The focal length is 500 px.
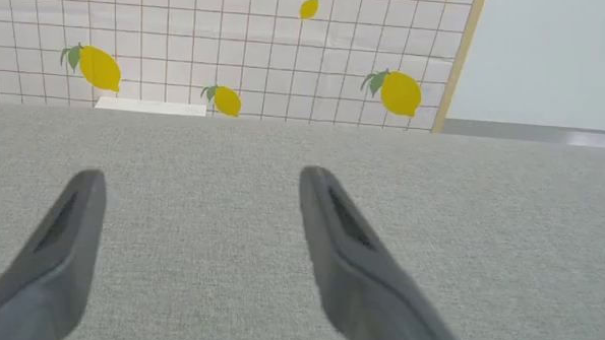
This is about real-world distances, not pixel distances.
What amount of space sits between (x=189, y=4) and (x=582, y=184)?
65.6cm

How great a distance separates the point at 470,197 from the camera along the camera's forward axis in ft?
1.292

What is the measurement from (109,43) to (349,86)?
1.519 feet

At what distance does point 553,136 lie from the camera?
1.327m

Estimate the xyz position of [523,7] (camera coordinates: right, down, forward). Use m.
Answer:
(0.451, -0.343, 1.146)

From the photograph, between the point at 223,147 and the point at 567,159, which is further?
the point at 567,159

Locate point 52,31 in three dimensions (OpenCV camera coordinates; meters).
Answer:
(-0.457, -0.259, 0.835)

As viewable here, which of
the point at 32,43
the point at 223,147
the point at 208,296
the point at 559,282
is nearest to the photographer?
the point at 208,296

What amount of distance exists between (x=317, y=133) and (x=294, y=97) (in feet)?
1.757

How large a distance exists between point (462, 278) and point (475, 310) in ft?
0.075

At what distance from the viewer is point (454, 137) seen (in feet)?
1.637

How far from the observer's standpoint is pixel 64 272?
73 mm

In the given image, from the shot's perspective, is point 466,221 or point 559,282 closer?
point 559,282

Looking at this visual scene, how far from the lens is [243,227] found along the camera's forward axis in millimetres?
311

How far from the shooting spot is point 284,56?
0.933m

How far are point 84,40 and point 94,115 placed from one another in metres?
0.513

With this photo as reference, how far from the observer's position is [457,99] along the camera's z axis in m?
1.242

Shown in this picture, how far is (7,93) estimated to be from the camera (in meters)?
0.883

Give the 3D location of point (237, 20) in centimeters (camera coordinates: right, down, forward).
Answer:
(-11.6, -27.2, 88.3)

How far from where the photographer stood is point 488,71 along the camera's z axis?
3.984ft

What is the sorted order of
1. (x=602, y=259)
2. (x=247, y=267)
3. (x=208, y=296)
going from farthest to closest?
1. (x=602, y=259)
2. (x=247, y=267)
3. (x=208, y=296)

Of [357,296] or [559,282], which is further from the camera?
[559,282]

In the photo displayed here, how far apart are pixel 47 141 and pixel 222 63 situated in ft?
1.929
